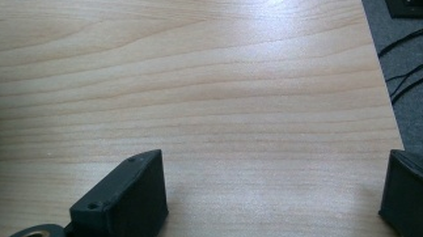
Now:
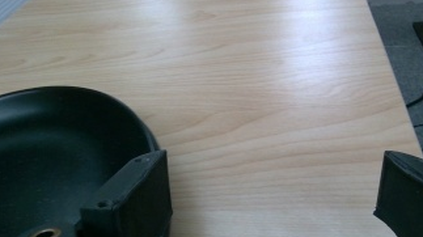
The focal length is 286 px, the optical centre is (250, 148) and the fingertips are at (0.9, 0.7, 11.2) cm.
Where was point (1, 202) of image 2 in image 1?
out of view
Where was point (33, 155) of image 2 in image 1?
out of view
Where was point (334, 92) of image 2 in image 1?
[275, 0]
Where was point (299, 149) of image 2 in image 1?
[215, 75]
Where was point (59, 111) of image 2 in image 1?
out of view
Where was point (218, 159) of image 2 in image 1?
[91, 86]
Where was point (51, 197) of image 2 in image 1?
out of view
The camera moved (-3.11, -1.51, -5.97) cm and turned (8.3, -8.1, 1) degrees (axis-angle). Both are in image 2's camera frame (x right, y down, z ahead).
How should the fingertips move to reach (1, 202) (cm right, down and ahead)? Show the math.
Match in image 1: out of view, so can't triangulate
Estimated depth ≈ 18.9 cm
Right of the camera ≈ -16.7 cm
Down from the camera ≈ 3.6 cm
Offset = (right, down, depth) - fingertips = (-16.7, 3.6, 18.9) - (0.9, 0.7, 11.2) = (-17.6, 2.9, 7.7) cm
Between the fingers? no
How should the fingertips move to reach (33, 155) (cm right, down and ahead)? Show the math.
Match in image 1: out of view, so can't triangulate
Estimated depth ≈ 20.4 cm
Right of the camera ≈ -15.7 cm
Down from the camera ≈ 0.4 cm
Offset = (right, down, depth) - fingertips = (-15.7, 0.4, 20.4) - (0.9, 0.7, 11.2) = (-16.6, -0.3, 9.2) cm
Between the fingers? no
